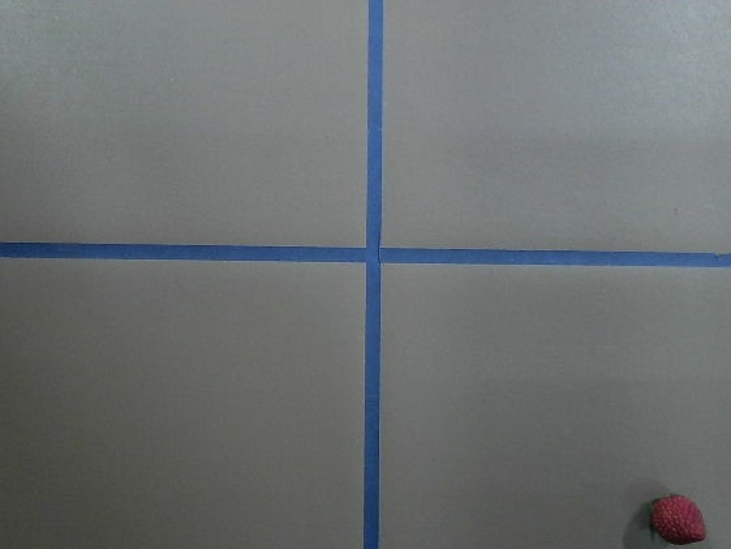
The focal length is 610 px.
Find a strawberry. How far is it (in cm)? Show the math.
Pixel: (678, 519)
Endpoints: (677, 494), (677, 544)
Apparent size = 544 − 494 = 50 px
Actual size ≈ 3.0 cm
Depth = focal length × actual size ÷ apparent size = 610 × 3.0 ÷ 50 = 36.6 cm
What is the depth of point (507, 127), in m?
0.407
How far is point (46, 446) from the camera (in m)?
0.390
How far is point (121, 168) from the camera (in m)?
0.396
